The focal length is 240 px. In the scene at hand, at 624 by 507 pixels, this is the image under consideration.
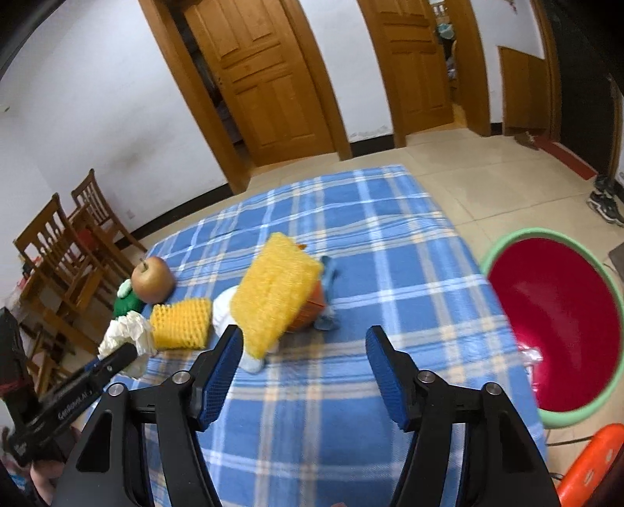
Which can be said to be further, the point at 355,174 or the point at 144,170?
the point at 144,170

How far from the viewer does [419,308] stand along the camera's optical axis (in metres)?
0.19

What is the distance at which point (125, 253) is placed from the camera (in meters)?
2.00

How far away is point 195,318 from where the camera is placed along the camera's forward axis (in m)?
0.23

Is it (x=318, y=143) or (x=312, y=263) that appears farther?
(x=318, y=143)

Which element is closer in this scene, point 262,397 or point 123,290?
point 262,397

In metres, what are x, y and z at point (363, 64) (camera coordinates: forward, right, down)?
(1.139, 0.373, -1.338)

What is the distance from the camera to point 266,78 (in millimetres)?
1429

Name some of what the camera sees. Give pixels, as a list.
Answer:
- red bowl (553, 324)

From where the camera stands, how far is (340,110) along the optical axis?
1.41m

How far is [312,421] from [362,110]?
1780mm

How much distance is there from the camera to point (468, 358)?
0.485 ft

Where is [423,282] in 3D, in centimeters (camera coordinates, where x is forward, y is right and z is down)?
(20.9, 11.0, 1.5)

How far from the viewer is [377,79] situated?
1.22 m

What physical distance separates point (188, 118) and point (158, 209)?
0.92 m

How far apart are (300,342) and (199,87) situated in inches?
75.28

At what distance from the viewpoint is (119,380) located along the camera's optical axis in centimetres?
23.3

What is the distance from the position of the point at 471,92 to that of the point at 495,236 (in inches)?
62.08
